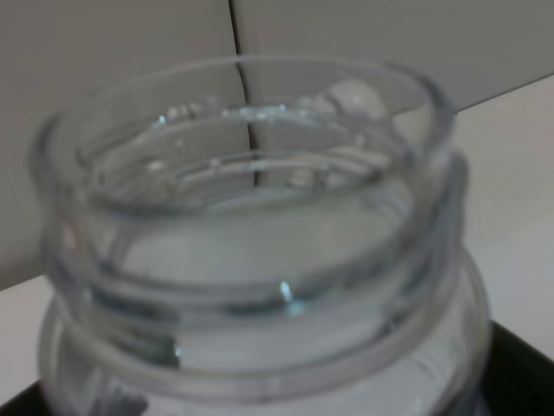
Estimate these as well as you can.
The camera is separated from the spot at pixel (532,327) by 19 cm.
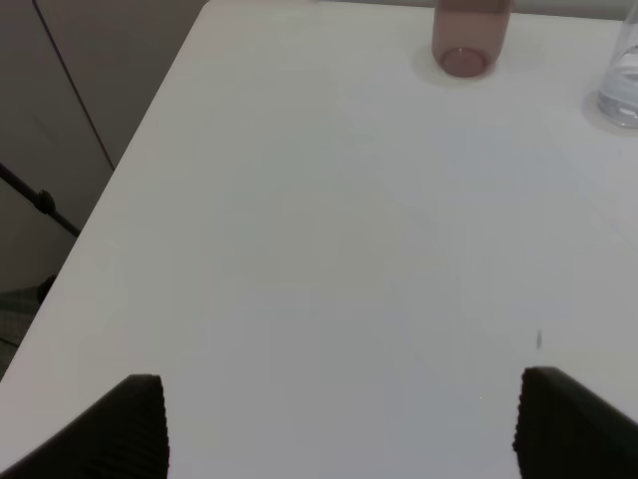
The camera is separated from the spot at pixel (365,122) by 52 cm.
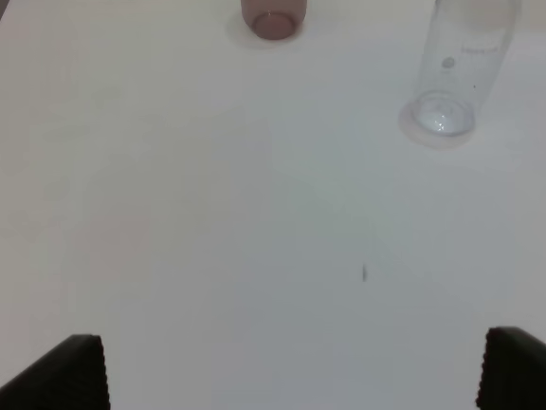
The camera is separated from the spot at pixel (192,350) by 36 cm.
